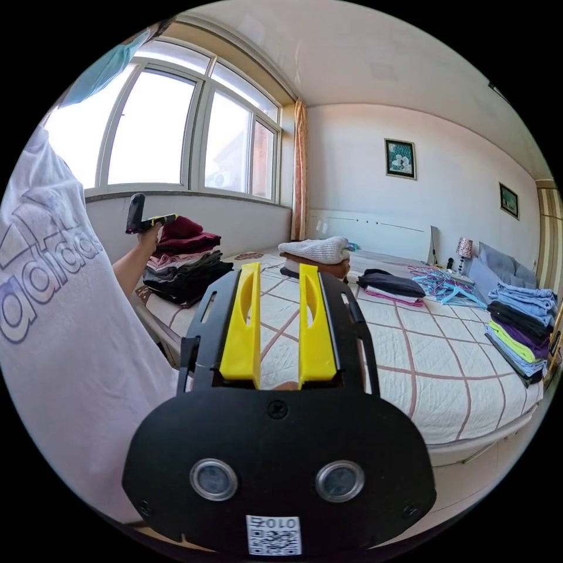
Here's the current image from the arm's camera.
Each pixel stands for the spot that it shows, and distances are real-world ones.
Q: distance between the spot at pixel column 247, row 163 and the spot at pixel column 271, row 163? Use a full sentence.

Between the spot at pixel column 247, row 163 and the spot at pixel column 271, row 163, the distance is 0.56 meters.

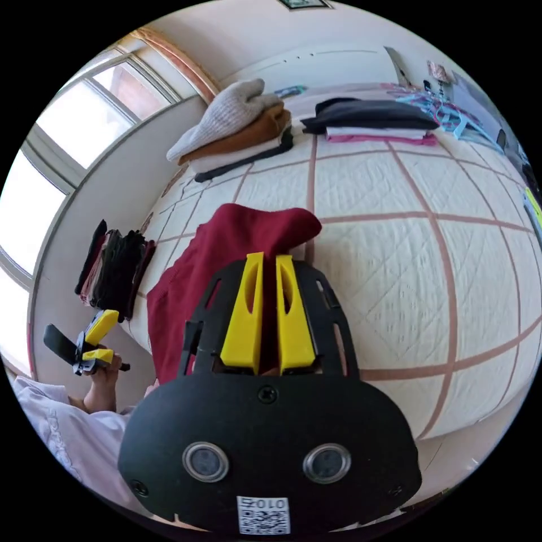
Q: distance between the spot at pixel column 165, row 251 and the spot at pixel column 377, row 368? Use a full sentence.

Between the spot at pixel column 165, row 251 and the spot at pixel column 377, row 368, the distance is 0.53 meters.

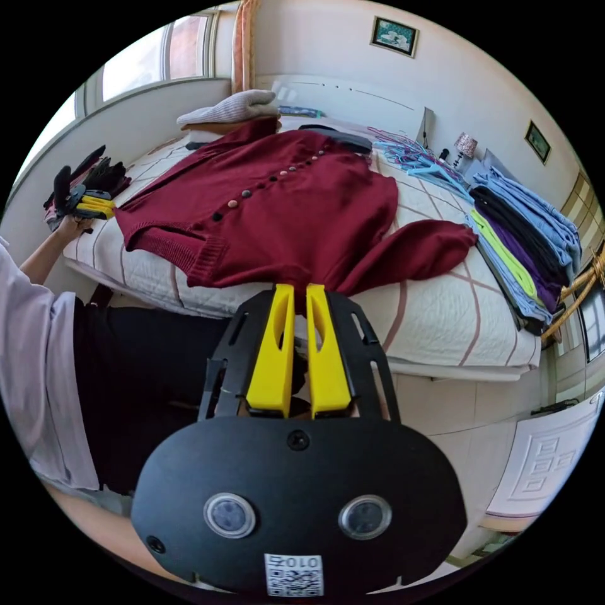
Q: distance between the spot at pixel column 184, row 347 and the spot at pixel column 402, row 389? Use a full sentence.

Between the spot at pixel column 184, row 347 and the spot at pixel column 402, row 389, the distance is 0.86 meters.

